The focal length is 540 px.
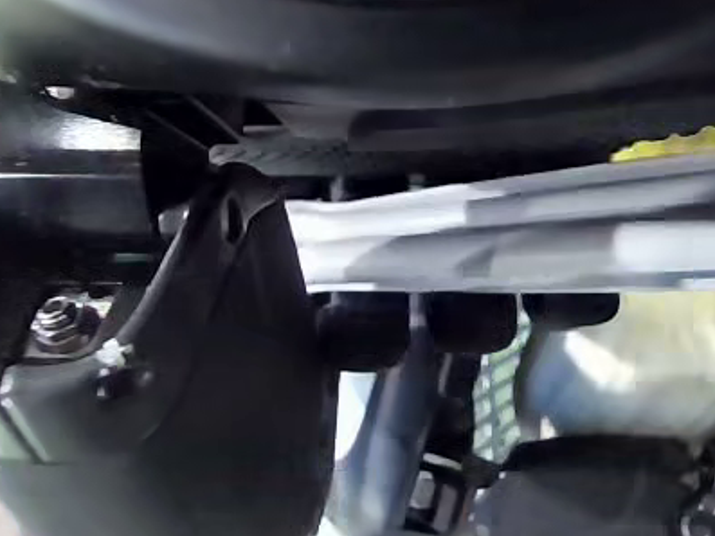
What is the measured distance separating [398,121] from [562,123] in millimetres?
18

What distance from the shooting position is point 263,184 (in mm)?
70

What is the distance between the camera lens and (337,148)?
0.075 meters

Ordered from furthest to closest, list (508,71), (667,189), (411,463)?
1. (411,463)
2. (667,189)
3. (508,71)

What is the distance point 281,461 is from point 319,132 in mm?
44

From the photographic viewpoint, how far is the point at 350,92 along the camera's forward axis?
4.7 centimetres

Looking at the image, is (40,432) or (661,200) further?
(661,200)

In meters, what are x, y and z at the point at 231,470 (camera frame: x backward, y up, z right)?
(-0.065, -0.024, -0.015)

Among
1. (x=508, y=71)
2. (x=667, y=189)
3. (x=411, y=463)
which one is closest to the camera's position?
(x=508, y=71)

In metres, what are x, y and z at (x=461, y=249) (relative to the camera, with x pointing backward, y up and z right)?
(-0.089, 0.003, 0.017)

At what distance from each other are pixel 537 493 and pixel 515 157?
0.337ft

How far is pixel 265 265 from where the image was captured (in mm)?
69

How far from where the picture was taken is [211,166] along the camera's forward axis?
0.217 ft

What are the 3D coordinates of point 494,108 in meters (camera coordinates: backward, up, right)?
(-0.057, 0.017, 0.015)

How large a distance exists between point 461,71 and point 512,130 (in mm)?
18

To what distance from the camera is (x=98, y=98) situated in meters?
0.052

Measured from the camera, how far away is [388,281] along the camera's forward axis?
9.6 centimetres

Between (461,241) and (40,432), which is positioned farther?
(461,241)

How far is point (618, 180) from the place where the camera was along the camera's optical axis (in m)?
0.076

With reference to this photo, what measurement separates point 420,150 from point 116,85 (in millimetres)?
39

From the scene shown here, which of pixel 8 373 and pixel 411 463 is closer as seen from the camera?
pixel 8 373

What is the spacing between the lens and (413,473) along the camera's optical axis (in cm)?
15.4
